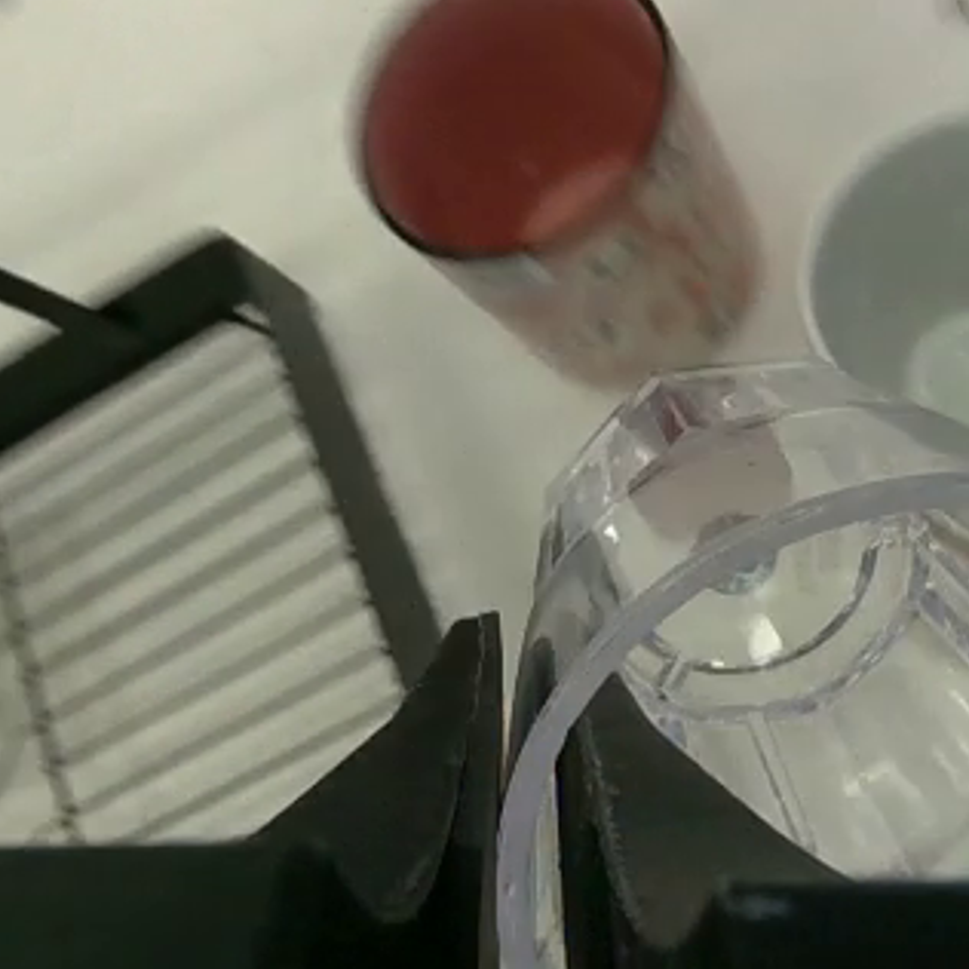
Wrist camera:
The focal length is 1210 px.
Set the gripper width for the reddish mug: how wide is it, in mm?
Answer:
77
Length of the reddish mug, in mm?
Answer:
136
